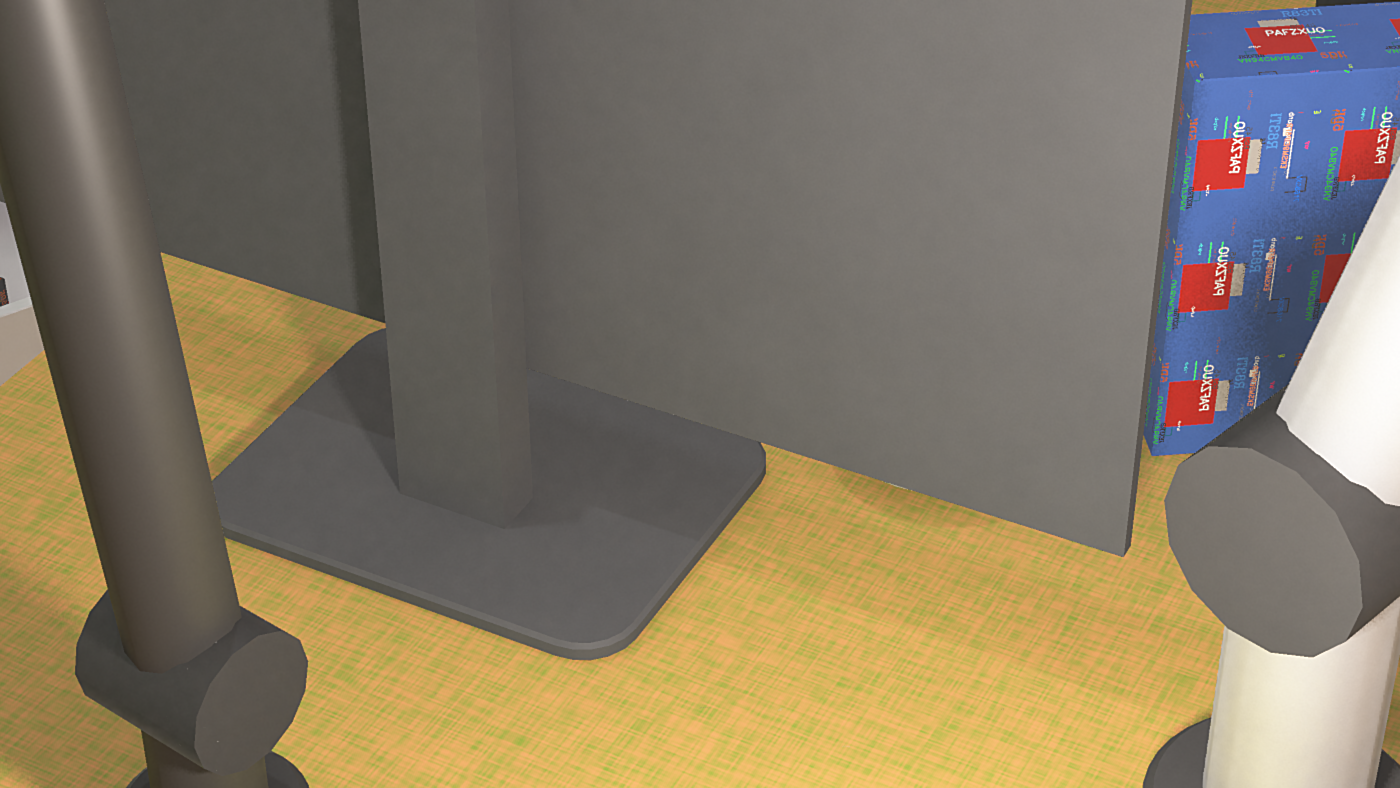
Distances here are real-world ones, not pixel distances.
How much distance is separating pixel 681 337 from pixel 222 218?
0.769 feet

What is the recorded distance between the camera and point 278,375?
1.398 meters

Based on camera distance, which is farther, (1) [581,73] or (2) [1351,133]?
(2) [1351,133]

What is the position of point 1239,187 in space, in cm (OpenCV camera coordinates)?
(23.4, -9.0, 125.9)

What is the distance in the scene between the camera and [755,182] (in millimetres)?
1147

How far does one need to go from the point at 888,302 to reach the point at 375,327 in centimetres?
36.7

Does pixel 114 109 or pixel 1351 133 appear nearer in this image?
pixel 114 109

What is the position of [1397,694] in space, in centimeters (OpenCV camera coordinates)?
(29.3, 12.6, 121.7)

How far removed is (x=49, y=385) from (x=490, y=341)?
0.278 m

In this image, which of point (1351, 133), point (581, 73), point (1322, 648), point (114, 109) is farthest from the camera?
point (1351, 133)

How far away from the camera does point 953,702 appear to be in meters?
1.214

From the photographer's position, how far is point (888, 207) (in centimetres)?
112.2

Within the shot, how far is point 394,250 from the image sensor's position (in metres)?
1.226

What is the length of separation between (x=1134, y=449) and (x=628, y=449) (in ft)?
0.946

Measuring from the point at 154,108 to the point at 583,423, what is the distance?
0.243 metres

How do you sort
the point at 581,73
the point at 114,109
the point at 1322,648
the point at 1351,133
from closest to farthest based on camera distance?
the point at 114,109 → the point at 1322,648 → the point at 581,73 → the point at 1351,133

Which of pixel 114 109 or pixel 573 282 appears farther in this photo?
pixel 573 282

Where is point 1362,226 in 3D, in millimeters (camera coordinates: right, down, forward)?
(292, -74, 1279)

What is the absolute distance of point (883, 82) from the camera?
3.577 feet

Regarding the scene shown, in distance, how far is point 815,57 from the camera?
1099mm

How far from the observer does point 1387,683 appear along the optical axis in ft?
3.468

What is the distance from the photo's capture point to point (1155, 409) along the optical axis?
133.2cm

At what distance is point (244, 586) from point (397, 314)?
0.141m
